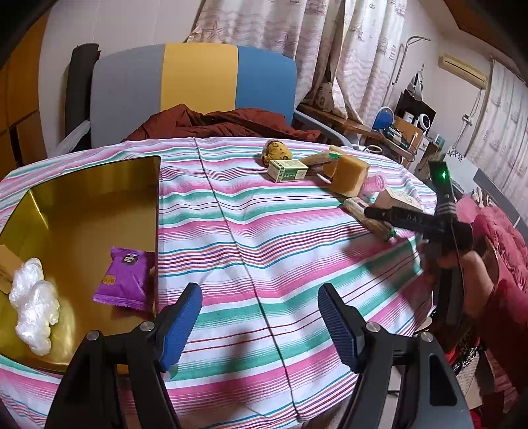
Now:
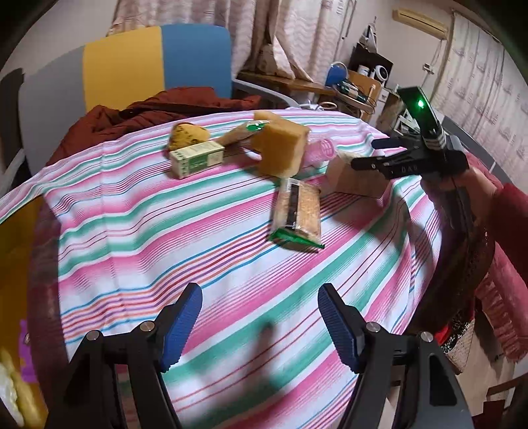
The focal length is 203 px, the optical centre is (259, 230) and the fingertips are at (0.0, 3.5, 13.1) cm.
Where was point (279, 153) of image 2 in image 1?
[348, 177]
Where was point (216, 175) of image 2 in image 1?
[301, 187]
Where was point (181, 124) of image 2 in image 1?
[275, 141]
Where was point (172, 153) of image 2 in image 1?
[273, 162]
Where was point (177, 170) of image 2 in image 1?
[274, 175]
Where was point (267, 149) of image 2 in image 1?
[339, 174]
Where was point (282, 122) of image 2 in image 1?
[350, 156]
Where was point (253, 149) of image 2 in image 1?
[324, 174]
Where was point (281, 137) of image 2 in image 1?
[351, 166]
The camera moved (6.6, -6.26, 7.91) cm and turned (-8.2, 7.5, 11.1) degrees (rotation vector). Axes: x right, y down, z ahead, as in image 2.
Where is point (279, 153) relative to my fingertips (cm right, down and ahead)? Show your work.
Match in image 1: (348, 177)
Lens distortion: too large to triangulate
Depth by eye ≈ 25.2 cm
Right of the camera ≈ 2.6 cm
Down from the camera ≈ -10.1 cm
Offset = (right, down, depth) - fingertips = (2.6, -10.1, 25.2) - (0.0, 3.5, 13.1) = (2.6, -13.6, 12.1) cm
If I closed now, would that point be between the fingertips? no
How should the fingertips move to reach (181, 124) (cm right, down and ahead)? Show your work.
Match in image 1: (275, 141)
Lens distortion: too large to triangulate
Depth by eye ≈ 26.2 cm
Right of the camera ≈ -11.9 cm
Down from the camera ≈ -16.2 cm
Offset = (right, down, depth) - fingertips = (-11.9, -16.2, 26.2) - (0.0, 3.5, 13.1) = (-11.9, -19.7, 13.1) cm
If I closed now, would that point be between the fingertips? no
